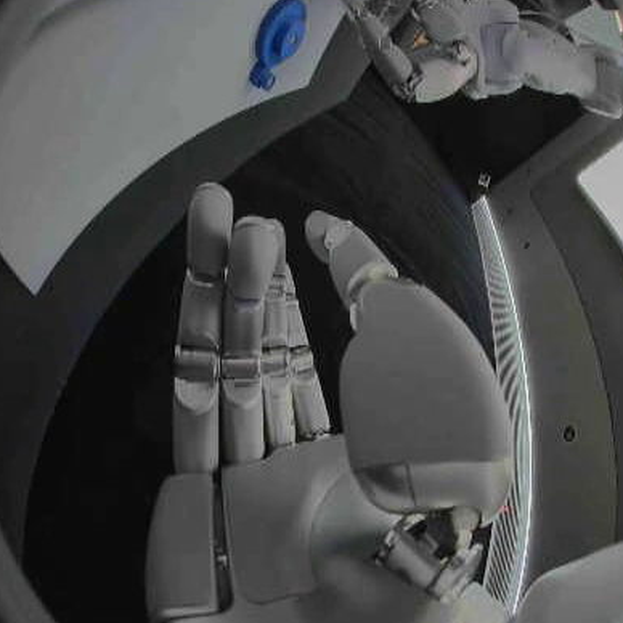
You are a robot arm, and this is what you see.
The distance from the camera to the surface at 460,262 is 1449 millimetres.
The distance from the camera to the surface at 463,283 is 1367 millimetres.
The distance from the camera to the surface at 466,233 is 1804 millimetres.
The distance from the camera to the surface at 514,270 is 1469 millimetres.
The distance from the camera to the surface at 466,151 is 1915 millimetres.
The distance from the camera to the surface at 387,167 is 1293 millimetres.
